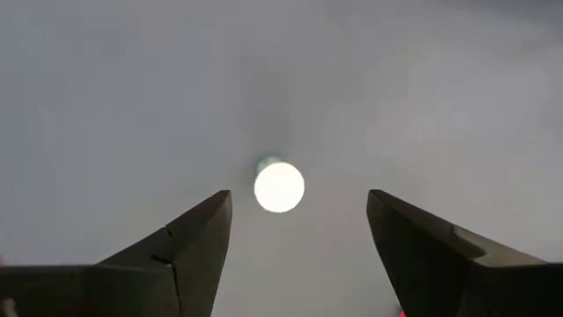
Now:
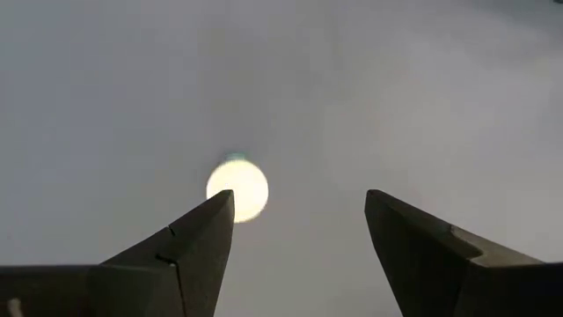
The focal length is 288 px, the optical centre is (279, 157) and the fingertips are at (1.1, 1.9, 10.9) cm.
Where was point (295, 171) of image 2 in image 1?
[322, 172]
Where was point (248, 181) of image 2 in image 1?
[286, 182]
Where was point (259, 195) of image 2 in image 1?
[294, 194]
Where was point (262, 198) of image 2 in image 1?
[297, 197]
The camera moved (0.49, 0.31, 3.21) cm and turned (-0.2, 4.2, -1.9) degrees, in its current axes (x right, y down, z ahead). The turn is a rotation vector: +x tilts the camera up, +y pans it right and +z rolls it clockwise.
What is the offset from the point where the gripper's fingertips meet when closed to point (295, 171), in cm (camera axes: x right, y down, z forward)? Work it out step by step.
In image 1: (322, 172)
Lens distortion: small
Corrected for the turn = (322, 172) rotated by (0.2, -4.2, 1.9) degrees = (300, 172)
Disparity in x = 300 - 295 = 5 px, too small to triangulate
Estimated depth: about 17.7 cm
Right of the camera = (x - centre x) * depth / focal length = (295 - 279) * 17.7 / 288 = 1.0 cm
Down from the camera = (y - centre y) * depth / focal length = (171 - 157) * 17.7 / 288 = 0.9 cm
Offset = (right, down, depth) - fingertips = (1.0, 0.9, 17.7) - (1.1, 1.9, 10.9) = (-0.1, -1.0, 6.8) cm
Between the fingers? no
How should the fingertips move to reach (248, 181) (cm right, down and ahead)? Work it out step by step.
In image 1: (286, 182)
Lens distortion: small
Corrected for the turn = (286, 182) rotated by (0.2, -4.2, 1.9) degrees = (264, 181)
Disparity in x = 264 - 248 = 16 px
Pixels from centre = 264 - 279 = -15 px
Depth = (focal length * move right - pixels from centre * move ahead) / disparity = (288 * 0.49 - (-15) * 3.21) / 16 = (141.12 - (-48.15)) / 16 = 189.27 / 16 = 11.8 cm
Right of the camera = (x - centre x) * depth / focal length = (248 - 279) * 11.8 / 288 = -1.3 cm
Down from the camera = (y - centre y) * depth / focal length = (181 - 157) * 11.8 / 288 = 1.0 cm
Offset = (right, down, depth) - fingertips = (-1.3, 1.0, 11.8) - (1.1, 1.9, 10.9) = (-2.4, -0.9, 0.9) cm
Between the fingers? maybe
